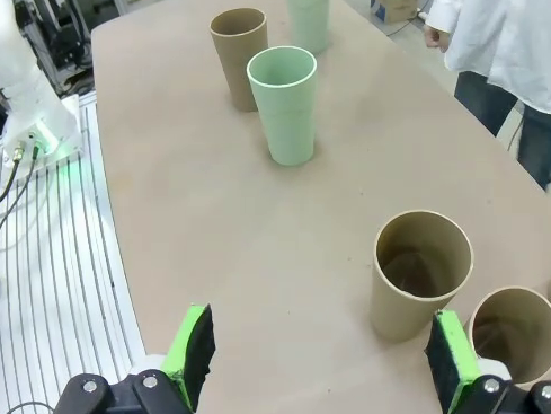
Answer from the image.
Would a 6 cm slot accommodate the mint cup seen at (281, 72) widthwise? no
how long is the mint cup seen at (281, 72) ~17.2 cm
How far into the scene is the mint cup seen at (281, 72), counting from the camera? ~54.6 cm
